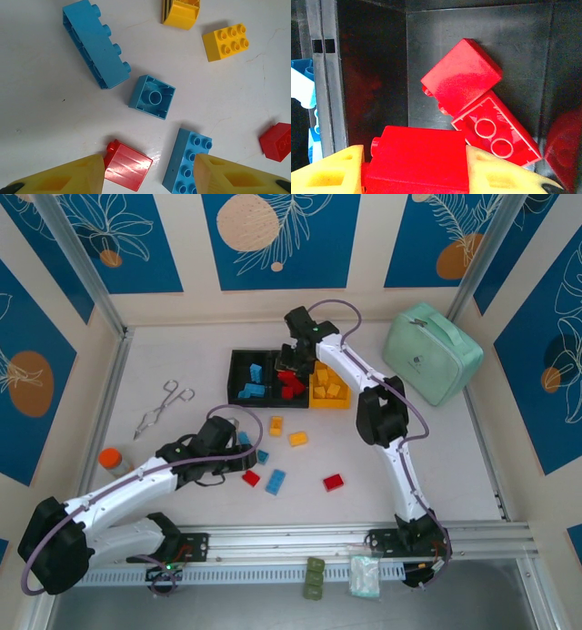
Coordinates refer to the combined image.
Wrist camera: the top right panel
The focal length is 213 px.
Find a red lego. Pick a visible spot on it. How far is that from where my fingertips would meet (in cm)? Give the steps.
Where the fingertips would meet: pixel (414, 159), depth ≈ 9.4 cm
Red lego: pixel (416, 167), depth ≈ 7.4 cm
Forward = object depth − fingertip depth = 7.4 − 9.4 = -2.0 cm
Right of the fingertips ≈ 0.0 cm
Down from the fingertips ≈ -0.4 cm
Distance = √(forward² + right² + down²) = √((-2.0)² + 0.0² + (-0.4)²) = 2.0 cm
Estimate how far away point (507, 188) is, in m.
0.061
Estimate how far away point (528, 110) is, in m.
0.143
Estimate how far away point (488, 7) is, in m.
0.141
